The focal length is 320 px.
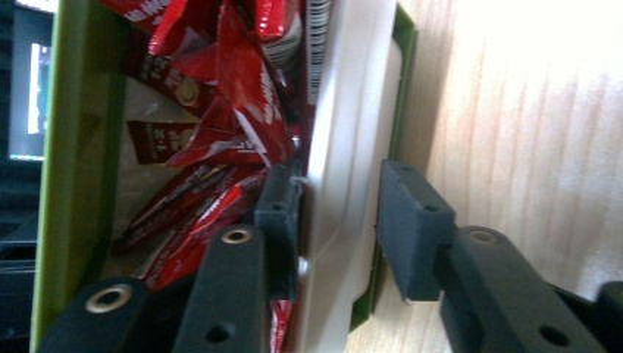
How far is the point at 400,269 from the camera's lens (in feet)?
0.267

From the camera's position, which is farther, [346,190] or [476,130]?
[476,130]

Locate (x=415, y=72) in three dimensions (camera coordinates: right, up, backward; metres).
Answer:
(0.047, 0.047, -0.144)

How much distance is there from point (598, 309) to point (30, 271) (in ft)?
4.889

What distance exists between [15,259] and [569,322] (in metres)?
1.606

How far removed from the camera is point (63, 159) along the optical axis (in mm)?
95

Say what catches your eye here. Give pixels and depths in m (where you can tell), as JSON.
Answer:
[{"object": "white inner wall", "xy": [346, 147], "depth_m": 0.089}, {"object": "red packets", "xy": [221, 125]}]

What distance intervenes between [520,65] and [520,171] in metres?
0.034

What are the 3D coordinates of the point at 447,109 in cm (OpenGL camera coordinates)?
(5.4, 2.7, -12.7)

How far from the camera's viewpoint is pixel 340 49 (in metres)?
0.084

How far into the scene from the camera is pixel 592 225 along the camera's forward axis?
0.083 m

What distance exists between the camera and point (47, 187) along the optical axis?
0.093 m

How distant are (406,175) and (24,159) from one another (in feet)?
7.550

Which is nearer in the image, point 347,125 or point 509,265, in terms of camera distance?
point 509,265

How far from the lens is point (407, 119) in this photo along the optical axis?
0.478 feet

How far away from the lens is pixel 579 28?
8.9 cm

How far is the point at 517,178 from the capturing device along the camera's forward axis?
101mm
